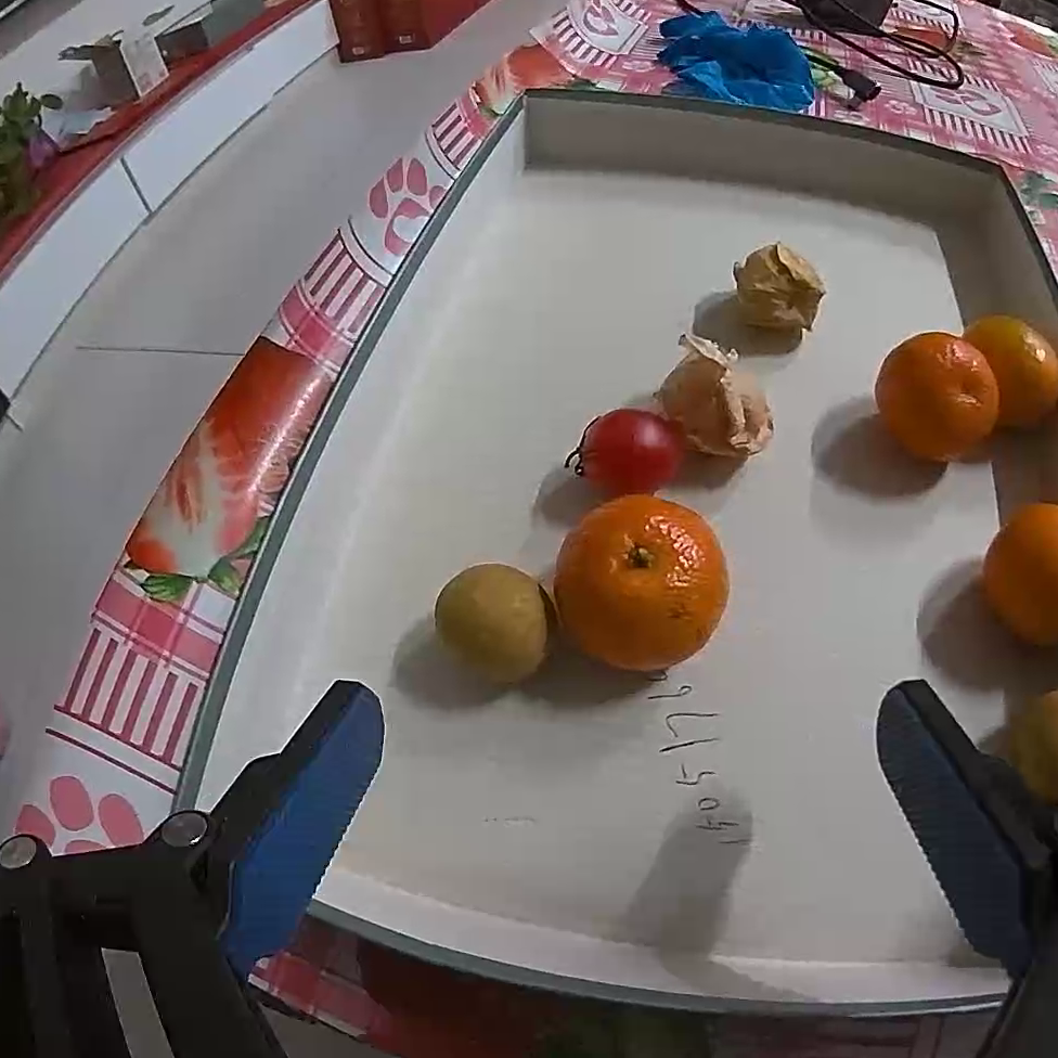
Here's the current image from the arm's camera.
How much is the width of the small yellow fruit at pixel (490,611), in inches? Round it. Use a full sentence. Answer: The true width of the small yellow fruit at pixel (490,611) is 1 inch.
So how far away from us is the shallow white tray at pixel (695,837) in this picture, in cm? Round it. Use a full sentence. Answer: The camera sees the shallow white tray at pixel (695,837) at a depth of 13 centimeters.
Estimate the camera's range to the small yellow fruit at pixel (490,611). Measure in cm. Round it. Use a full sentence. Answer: From where the picture was taken, the small yellow fruit at pixel (490,611) is about 14 centimeters away.
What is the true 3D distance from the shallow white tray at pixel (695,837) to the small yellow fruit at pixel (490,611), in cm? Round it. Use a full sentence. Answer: The straight-line distance between the shallow white tray at pixel (695,837) and the small yellow fruit at pixel (490,611) is 7 centimeters.
